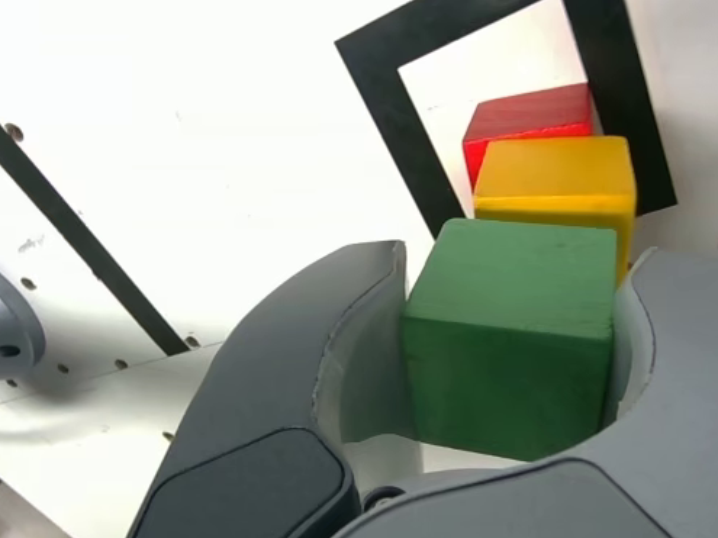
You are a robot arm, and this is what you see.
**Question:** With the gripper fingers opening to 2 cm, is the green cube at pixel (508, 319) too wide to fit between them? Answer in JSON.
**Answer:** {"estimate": true}

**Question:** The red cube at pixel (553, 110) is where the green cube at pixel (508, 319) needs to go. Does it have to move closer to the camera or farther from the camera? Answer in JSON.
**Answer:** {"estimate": "farther"}

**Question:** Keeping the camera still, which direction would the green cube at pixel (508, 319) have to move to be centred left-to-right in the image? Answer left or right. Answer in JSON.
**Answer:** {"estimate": "left"}

